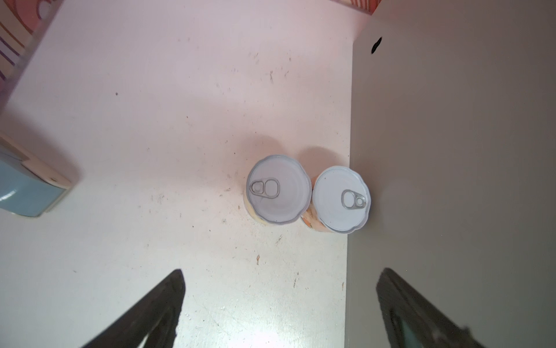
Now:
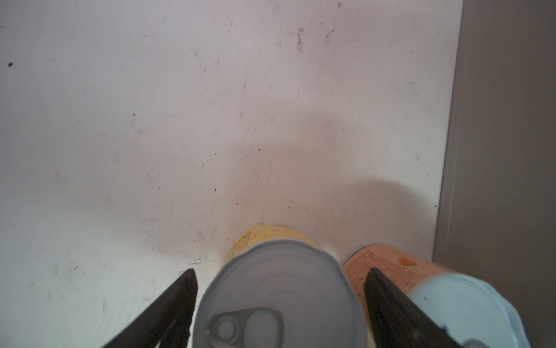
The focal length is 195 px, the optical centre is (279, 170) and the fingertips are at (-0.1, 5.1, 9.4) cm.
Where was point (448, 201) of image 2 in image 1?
[353, 152]
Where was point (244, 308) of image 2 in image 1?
[264, 179]
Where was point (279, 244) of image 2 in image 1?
[274, 157]
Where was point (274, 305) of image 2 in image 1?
[275, 178]
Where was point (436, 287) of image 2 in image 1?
[330, 172]
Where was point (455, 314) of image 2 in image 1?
[337, 181]
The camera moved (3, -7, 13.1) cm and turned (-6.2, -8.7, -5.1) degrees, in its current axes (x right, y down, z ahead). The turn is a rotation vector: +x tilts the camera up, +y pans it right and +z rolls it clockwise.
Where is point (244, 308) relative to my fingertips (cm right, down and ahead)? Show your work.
Match in image 1: (264, 179)
Lens distortion: small
With the camera's turn undone = (264, 179) rotated by (6.2, 8.7, 5.1) degrees = (294, 158)
Disparity in y = 158 - 308 = -150 px
Pixels from centre = 158 - 170 = -12 px
Depth = (focal length * move down - pixels from centre * move ahead) / disparity = (195 * (-7) - (-12) * 13.1) / (-150) = (-1365 - (-157.2)) / (-150) = -1207.8 / (-150) = 8.1 cm
Right of the camera ≈ -1.5 cm
Down from the camera ≈ 5.4 cm
From the fingertips = (right, down, depth) - fingertips = (-1.5, 5.4, 8.1) - (-0.1, 5.1, 9.4) = (-1.4, 0.3, -1.3) cm
Would closing now pinch that exact spot? yes
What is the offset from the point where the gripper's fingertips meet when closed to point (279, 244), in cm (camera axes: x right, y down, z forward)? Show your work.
Match in image 1: (274, 157)
Lens distortion: small
With the camera's turn undone = (274, 157) rotated by (6.2, 8.7, 5.1) degrees = (306, 136)
Disparity in y = 136 - 244 = -108 px
Pixels from centre = 136 - 170 = -34 px
Depth = (focal length * move down - pixels from centre * move ahead) / disparity = (195 * (-7) - (-34) * 13.1) / (-108) = (-1365 - (-445.4)) / (-108) = -919.6 / (-108) = 8.5 cm
Right of the camera ≈ 0.0 cm
Down from the camera ≈ 3.0 cm
From the fingertips = (right, down, depth) - fingertips = (0.0, 3.0, 8.5) - (-0.1, 5.1, 9.4) = (0.1, -2.1, -0.9) cm
Would closing now pinch that exact spot? no
